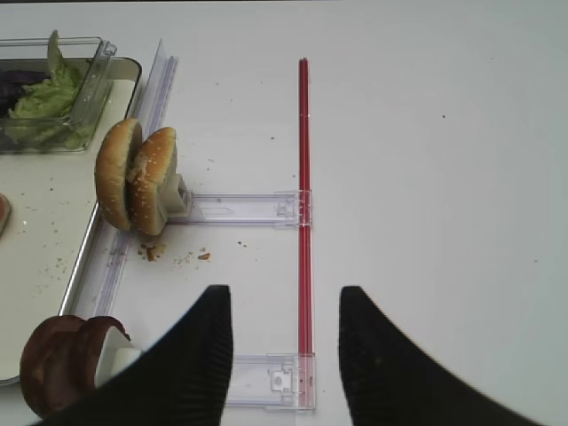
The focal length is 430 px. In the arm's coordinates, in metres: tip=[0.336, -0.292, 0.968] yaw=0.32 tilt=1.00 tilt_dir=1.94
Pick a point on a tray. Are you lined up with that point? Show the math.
Tray: pixel (81, 257)
Spot straight below the gripper: below the image
Error right in the image: about -0.186 m
Error up in the image: about 0.133 m
Image right, in the arm's axes = (cos(yaw), sin(yaw)) = (cos(0.32), sin(0.32)) = (0.949, 0.315)
Image up, in the arm's axes = (-sin(yaw), cos(yaw)) = (-0.315, 0.949)
Move = error right * image right + error up * image up = -0.186 * (0.949, 0.315) + 0.133 * (-0.315, 0.949) = (-0.218, 0.068) m
New position = tip + move = (0.336, -0.292) + (-0.218, 0.068) = (0.118, -0.224) m
Length of the move = sqrt((-0.218)^2 + 0.068^2) = 0.228 m
Lined up (within 0.02 m)? 0.228 >= 0.02, so no
